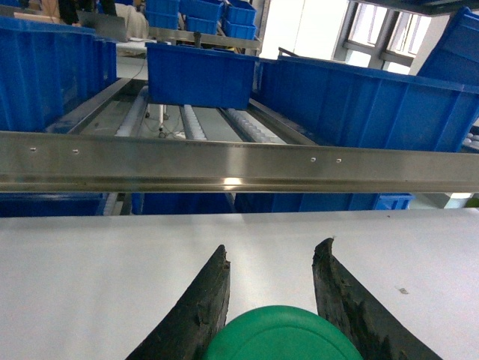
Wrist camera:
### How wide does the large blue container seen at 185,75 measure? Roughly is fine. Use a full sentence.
The width of the large blue container seen at 185,75 is 169 millimeters.

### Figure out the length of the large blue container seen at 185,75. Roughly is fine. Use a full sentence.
The length of the large blue container seen at 185,75 is about 325 millimeters.

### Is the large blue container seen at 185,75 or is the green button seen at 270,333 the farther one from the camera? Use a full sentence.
As for the large blue container seen at 185,75 and the green button seen at 270,333, the farther away is the large blue container.

